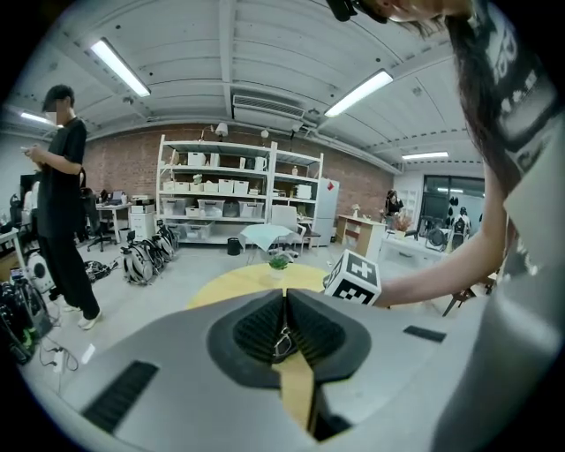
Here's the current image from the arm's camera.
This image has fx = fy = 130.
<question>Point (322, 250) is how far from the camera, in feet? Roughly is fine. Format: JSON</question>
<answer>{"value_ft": 9}</answer>
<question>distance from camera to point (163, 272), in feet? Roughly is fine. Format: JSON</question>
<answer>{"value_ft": 4}</answer>
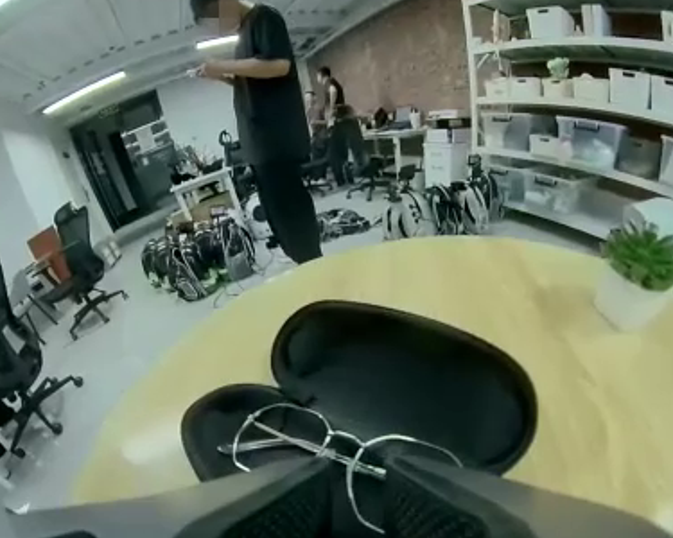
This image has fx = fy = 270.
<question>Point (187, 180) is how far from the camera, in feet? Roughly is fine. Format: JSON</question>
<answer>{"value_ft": 9}</answer>
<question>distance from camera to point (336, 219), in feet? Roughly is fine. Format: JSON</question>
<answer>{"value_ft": 8}</answer>
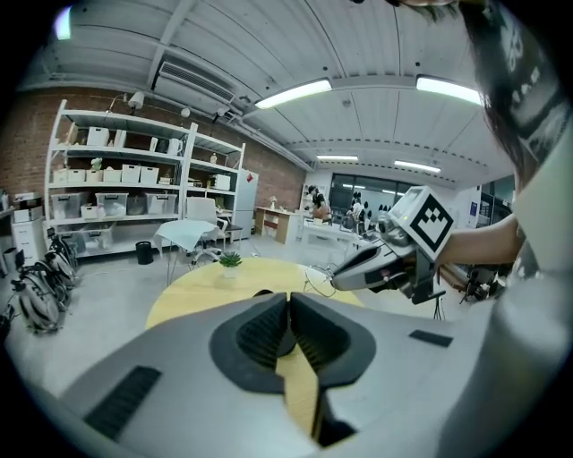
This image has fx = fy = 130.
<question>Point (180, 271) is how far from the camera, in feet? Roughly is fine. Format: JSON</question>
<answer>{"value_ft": 5}</answer>
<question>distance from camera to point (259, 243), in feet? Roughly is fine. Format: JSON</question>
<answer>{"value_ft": 10}</answer>
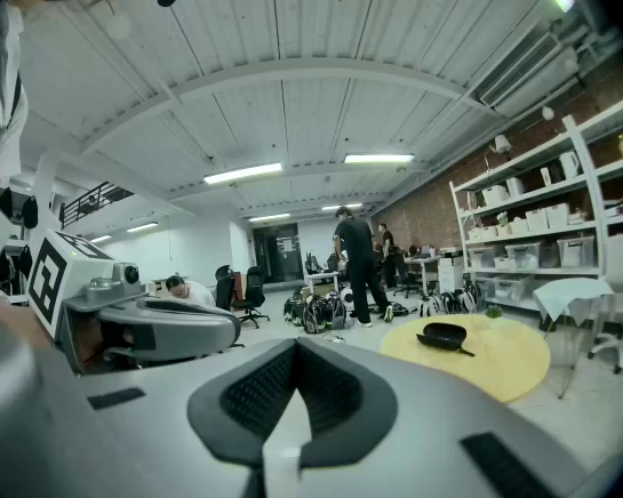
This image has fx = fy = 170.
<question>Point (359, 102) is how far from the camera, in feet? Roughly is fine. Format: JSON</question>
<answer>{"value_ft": 6}</answer>
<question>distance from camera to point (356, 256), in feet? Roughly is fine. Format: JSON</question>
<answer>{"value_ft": 8}</answer>
